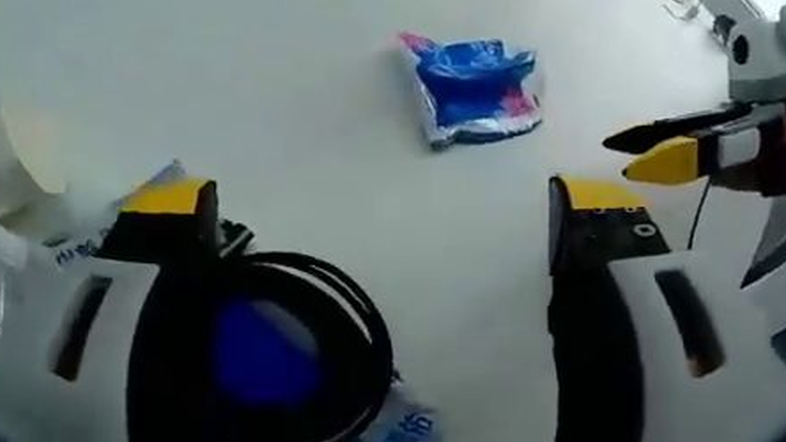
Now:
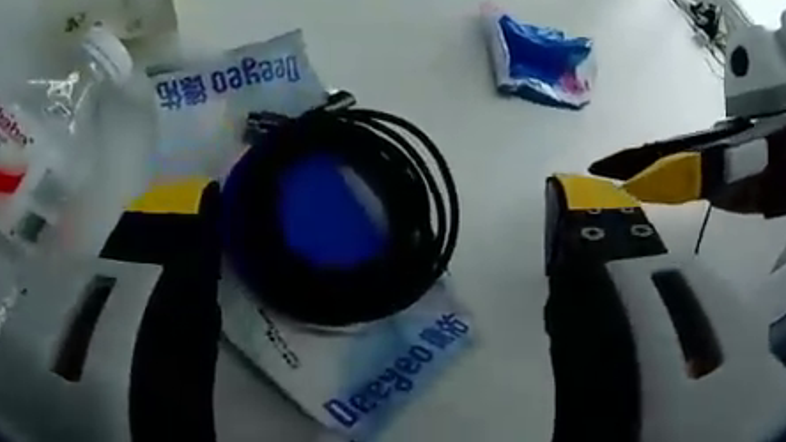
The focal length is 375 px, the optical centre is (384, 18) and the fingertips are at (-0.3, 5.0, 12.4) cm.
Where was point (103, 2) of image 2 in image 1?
out of view
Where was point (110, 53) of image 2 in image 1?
[4, 247]
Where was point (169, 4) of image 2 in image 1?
[30, 180]
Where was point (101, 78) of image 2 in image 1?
[7, 270]
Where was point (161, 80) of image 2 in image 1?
[59, 251]
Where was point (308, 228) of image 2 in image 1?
[238, 370]
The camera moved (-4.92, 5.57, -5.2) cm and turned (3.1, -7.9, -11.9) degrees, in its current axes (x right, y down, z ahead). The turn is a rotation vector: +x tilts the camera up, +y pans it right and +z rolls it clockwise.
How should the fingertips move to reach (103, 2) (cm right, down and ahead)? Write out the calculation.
In image 1: out of view, so can't triangulate
Estimated depth ≈ 15.3 cm
Right of the camera ≈ -14.5 cm
Down from the camera ≈ -0.8 cm
Offset = (right, down, depth) − fingertips = (-14.5, -0.8, 15.3) − (-0.3, 5.0, 12.4) = (-14.2, -5.8, 2.9) cm
Would closing now pinch that exact spot? no
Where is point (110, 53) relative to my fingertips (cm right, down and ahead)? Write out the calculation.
In image 1: (4, 247)
Lens distortion: too large to triangulate
Estimated depth ≈ 14.5 cm
Right of the camera ≈ -13.2 cm
Down from the camera ≈ 1.7 cm
Offset = (right, down, depth) − fingertips = (-13.2, 1.7, 14.5) − (-0.3, 5.0, 12.4) = (-12.9, -3.3, 2.1) cm
Would closing now pinch that exact spot? no
